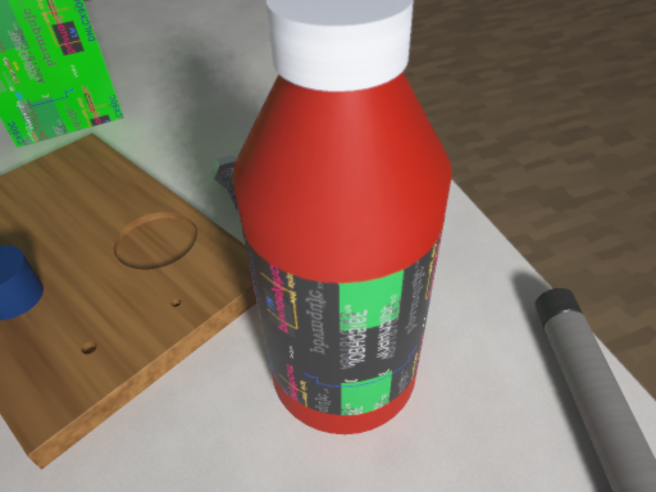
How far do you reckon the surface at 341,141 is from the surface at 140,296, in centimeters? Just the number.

14.3

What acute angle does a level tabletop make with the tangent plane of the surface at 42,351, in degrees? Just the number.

0

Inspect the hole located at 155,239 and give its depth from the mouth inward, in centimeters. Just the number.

0.4

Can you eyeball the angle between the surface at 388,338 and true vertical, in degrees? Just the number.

0

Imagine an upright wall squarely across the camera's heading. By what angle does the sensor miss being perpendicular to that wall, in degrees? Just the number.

45

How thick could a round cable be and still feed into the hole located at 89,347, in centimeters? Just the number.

0.6

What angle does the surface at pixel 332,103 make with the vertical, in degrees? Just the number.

29

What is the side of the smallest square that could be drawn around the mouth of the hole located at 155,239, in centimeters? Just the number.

3.9

